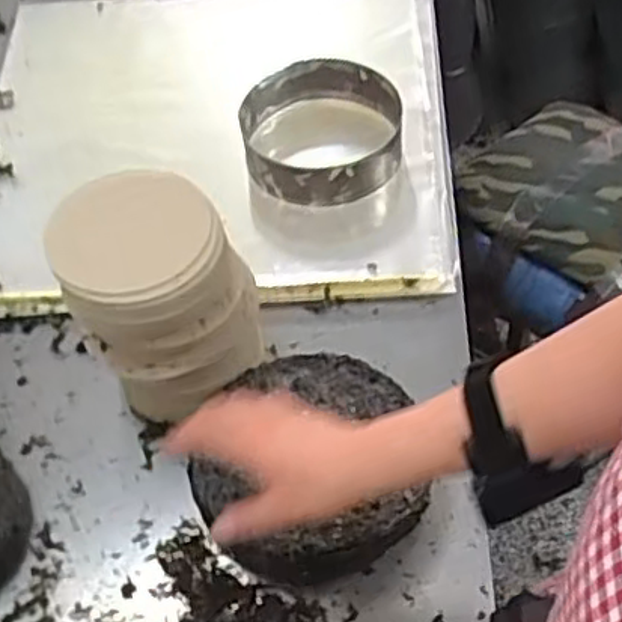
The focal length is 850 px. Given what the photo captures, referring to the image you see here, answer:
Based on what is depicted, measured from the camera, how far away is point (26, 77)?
1.157 meters

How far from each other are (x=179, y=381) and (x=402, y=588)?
270 millimetres

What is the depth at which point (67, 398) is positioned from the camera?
86.1 centimetres

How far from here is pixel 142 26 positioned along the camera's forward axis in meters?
1.200

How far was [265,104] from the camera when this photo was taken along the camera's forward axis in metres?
1.014

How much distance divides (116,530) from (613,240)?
0.714m

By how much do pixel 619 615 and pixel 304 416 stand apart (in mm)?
325

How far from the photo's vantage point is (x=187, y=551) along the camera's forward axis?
0.730 meters

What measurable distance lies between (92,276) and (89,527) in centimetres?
23.3

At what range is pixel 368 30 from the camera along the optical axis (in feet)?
3.672

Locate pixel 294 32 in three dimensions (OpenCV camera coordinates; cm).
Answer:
(-2.0, -33.5, 114.2)

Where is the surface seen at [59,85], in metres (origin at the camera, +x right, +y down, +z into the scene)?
(-0.313, -0.271, 1.137)

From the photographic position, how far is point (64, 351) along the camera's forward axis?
0.897 m

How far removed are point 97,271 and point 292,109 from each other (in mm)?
400

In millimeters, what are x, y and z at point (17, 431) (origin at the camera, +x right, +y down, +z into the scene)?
(-291, 122, 835)

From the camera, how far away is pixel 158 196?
29.48 inches

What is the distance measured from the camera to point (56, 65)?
1171 mm
